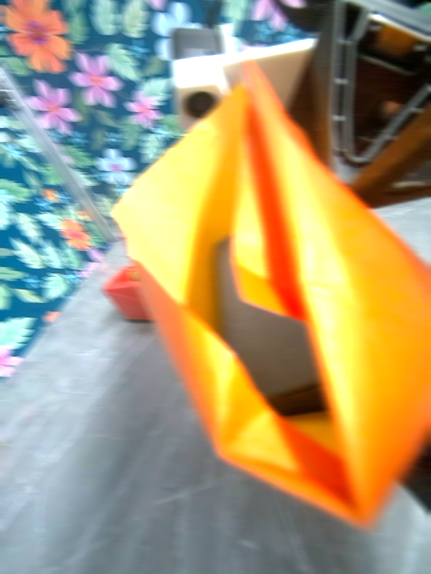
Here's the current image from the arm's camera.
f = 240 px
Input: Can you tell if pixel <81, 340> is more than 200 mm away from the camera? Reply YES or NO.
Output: YES.
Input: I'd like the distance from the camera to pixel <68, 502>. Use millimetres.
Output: Approx. 193 mm.
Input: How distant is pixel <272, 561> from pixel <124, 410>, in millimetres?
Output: Approx. 173 mm.
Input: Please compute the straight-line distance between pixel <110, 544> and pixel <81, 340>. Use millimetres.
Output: Approx. 274 mm.
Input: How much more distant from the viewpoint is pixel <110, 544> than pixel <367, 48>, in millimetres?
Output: Approx. 57 mm.
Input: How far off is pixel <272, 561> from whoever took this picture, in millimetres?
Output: Approx. 131 mm.
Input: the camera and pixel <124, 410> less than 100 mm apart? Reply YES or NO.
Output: NO.
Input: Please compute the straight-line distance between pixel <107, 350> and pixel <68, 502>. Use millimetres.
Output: Approx. 175 mm.
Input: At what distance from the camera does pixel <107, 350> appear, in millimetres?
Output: Approx. 341 mm.
